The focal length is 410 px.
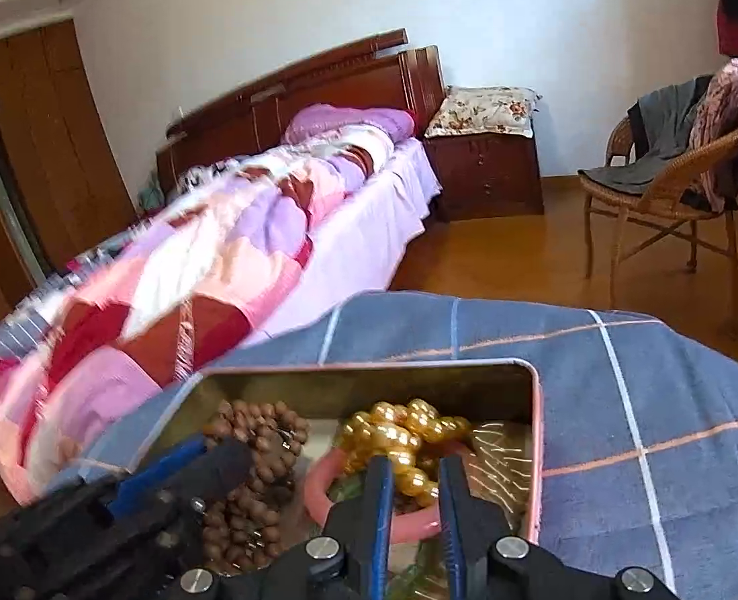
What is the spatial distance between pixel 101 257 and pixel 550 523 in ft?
5.100

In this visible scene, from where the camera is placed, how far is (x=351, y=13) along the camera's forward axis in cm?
192.1

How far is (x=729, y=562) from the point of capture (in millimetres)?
85

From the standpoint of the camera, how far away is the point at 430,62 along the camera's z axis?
180.7 cm

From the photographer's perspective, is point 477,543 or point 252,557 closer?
point 477,543

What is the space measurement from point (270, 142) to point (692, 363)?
8.007ft

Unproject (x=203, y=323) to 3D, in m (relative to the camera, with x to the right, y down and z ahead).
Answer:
(-0.259, 0.030, 0.609)

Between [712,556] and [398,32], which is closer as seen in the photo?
[712,556]

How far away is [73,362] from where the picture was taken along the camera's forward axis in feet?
2.210

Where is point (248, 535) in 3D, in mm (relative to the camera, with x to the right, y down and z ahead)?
(-52, 94, 145)

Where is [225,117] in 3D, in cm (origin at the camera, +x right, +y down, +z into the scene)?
(-92.3, -117.9, 234.0)

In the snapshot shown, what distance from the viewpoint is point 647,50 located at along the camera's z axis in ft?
4.873

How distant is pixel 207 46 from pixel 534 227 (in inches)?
93.21

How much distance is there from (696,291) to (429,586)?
4.608ft

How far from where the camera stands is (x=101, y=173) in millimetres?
2833

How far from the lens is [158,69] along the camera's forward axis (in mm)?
2436

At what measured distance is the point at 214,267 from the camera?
74.7 cm

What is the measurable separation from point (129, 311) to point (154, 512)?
76.5 cm

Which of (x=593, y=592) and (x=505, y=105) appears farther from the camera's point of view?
(x=505, y=105)

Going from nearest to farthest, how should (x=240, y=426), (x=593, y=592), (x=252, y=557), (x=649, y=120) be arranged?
(x=593, y=592) → (x=252, y=557) → (x=240, y=426) → (x=649, y=120)

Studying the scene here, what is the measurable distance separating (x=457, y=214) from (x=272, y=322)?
143.6cm

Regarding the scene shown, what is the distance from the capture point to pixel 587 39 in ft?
5.225

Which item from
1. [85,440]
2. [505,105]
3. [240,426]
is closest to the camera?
[240,426]
